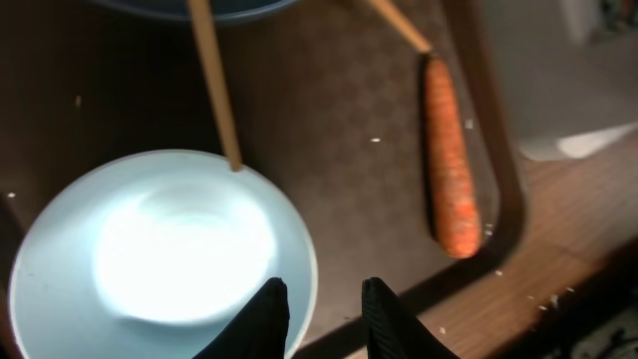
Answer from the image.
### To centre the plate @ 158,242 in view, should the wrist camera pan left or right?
left

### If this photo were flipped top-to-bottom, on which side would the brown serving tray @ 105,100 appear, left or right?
left

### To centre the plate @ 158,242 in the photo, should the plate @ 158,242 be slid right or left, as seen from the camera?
right

